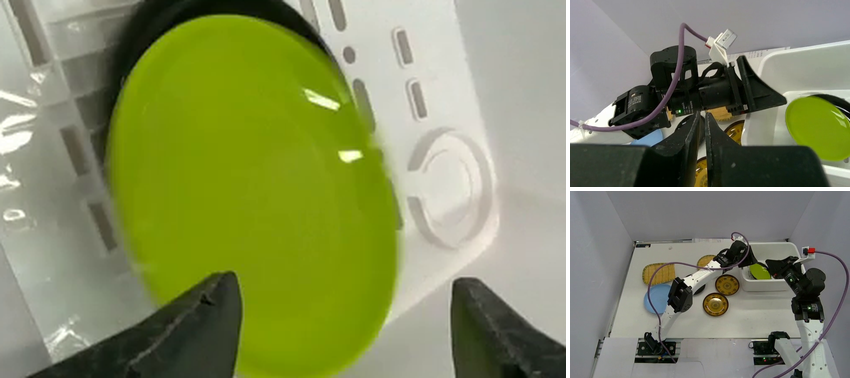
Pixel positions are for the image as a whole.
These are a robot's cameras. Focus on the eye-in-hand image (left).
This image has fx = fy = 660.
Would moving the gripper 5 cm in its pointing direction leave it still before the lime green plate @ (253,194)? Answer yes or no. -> yes
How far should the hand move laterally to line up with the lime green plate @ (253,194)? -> 1.6 in left, more or less.
